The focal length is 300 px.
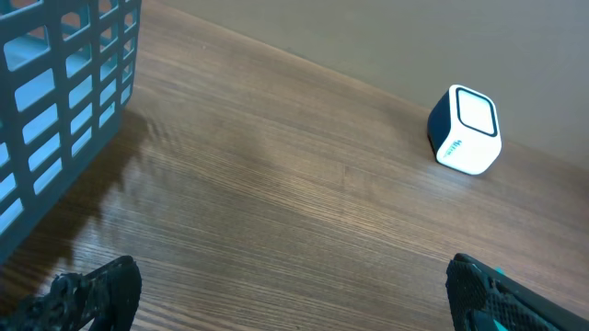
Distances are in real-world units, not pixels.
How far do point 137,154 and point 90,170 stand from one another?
4.2cm

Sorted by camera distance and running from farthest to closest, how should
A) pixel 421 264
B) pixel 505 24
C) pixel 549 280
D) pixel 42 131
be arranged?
1. pixel 505 24
2. pixel 549 280
3. pixel 421 264
4. pixel 42 131

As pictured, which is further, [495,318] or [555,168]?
[555,168]

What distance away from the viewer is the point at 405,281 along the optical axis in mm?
287

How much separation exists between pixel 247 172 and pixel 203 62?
0.226 m

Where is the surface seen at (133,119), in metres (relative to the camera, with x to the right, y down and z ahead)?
(-0.175, -0.051, 0.321)

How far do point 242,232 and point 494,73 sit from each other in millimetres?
559

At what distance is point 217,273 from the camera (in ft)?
0.768

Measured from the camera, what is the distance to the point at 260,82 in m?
0.465

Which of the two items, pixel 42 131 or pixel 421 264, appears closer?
pixel 42 131

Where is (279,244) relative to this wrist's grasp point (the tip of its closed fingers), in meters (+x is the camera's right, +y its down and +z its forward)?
(-0.014, 0.037, 0.176)

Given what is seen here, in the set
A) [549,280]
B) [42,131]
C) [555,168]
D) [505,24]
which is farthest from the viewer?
[555,168]

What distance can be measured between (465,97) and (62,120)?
1.693ft

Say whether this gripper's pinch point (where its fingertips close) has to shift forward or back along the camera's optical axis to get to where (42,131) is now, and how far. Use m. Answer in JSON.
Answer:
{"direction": "forward", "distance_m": 0.069}

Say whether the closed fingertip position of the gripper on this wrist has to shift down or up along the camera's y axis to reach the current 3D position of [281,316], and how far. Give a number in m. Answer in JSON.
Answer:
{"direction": "down", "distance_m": 0.081}

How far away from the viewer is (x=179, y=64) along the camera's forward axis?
42.5 cm

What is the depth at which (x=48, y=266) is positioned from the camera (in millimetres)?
200

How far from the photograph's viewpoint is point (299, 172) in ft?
1.144

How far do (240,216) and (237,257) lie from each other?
0.042 metres

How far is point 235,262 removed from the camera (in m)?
0.246

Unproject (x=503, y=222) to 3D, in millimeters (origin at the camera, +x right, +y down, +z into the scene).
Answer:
(291, 80, 414)

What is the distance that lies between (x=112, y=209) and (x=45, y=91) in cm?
10.7

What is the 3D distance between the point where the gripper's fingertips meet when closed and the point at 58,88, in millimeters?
165

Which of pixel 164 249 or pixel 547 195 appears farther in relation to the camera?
pixel 547 195

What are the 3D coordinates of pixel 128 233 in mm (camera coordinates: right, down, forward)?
(-131, 53, 233)

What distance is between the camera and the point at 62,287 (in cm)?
7.0

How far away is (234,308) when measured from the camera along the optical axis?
8.66 inches
